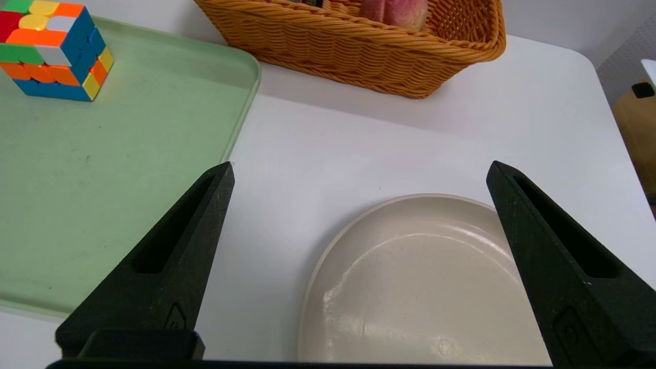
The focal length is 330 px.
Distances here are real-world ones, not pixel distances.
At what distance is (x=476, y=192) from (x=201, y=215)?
0.27 m

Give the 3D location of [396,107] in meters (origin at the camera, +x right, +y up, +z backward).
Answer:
(0.070, 0.087, -0.355)

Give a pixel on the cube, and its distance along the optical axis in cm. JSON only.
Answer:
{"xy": [50, 50], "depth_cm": 25.4}

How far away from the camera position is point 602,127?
38.7 cm

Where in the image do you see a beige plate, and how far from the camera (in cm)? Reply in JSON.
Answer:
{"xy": [425, 287], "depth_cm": 24.5}

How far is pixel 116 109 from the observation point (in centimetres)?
29.7

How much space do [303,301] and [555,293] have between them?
15.3 centimetres

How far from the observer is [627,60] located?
111.0cm

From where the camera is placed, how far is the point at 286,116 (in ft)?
1.07

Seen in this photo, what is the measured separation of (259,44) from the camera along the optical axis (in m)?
0.33

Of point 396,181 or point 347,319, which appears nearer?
point 347,319

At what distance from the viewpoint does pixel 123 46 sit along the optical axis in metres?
0.34

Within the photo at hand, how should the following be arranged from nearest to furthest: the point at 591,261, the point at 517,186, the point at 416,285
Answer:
the point at 591,261
the point at 517,186
the point at 416,285

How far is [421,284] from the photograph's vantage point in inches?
9.69

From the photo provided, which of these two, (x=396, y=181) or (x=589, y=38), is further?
(x=589, y=38)

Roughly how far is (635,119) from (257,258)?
189.5 centimetres

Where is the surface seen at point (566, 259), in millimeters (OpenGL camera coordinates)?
(56, -17, -79)

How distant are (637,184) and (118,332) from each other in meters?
0.46

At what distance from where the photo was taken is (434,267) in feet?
0.83
